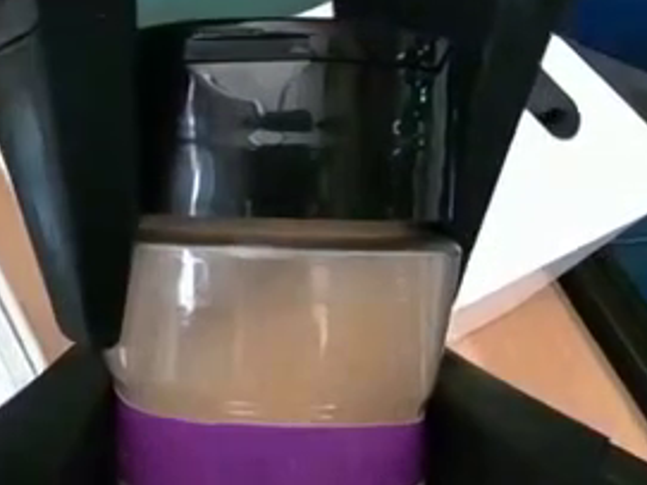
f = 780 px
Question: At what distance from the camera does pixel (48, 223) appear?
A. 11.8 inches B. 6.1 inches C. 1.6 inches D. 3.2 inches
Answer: D

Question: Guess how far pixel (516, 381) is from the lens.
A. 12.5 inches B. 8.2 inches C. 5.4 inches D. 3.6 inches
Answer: A

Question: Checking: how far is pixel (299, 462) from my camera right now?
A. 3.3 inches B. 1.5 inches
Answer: A

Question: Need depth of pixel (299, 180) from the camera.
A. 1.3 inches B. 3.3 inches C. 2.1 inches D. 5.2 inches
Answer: B

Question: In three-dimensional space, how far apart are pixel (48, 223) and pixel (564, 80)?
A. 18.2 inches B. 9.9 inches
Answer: B

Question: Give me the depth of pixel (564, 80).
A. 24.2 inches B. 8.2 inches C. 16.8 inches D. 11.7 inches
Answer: D

